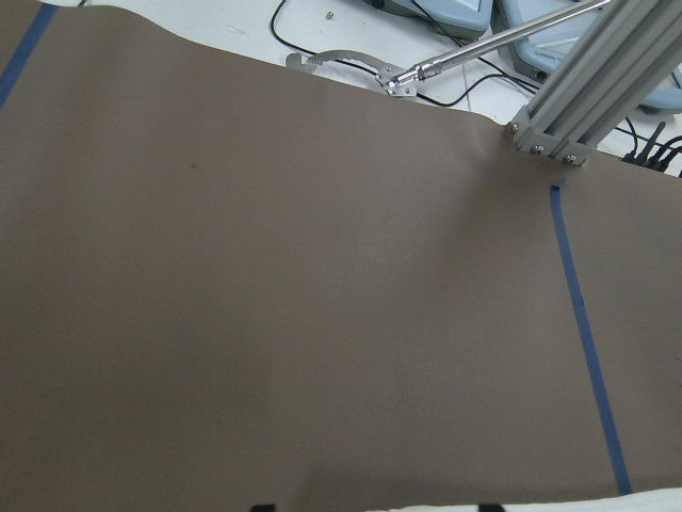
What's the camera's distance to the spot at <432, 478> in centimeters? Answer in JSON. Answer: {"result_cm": 26.0}
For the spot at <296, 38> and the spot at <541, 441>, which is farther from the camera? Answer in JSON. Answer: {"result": "spot at <296, 38>"}
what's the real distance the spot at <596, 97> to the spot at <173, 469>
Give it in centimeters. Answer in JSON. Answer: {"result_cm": 36.8}
